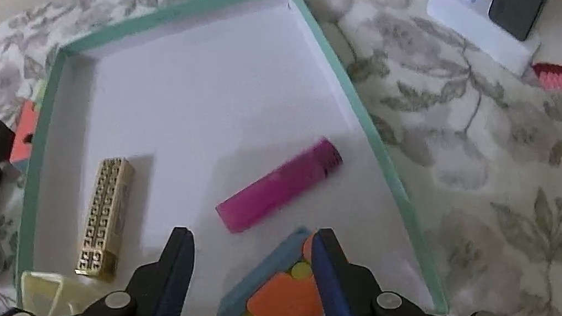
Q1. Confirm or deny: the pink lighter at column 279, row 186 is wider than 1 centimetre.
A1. yes

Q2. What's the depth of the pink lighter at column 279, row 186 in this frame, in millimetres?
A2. 195 millimetres

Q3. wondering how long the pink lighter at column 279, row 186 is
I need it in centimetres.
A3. 8.0 centimetres

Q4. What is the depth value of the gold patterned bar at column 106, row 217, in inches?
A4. 7.6 inches

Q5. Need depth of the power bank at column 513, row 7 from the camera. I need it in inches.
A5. 7.8 inches

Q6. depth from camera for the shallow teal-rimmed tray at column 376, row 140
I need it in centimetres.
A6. 18.6 centimetres

